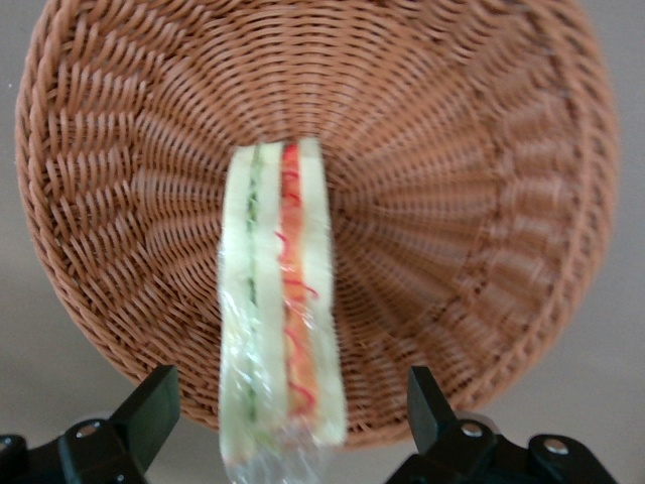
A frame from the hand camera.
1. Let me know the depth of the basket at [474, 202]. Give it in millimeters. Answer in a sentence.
Relative to the camera, the basket at [474, 202] sits at a depth of 227 millimeters.
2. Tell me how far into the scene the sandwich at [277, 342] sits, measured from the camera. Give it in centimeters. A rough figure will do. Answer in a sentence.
Seen from the camera, the sandwich at [277, 342] lies at a depth of 16 centimeters.
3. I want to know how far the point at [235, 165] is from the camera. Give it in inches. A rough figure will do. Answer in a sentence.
The depth of the point at [235, 165] is 8 inches.
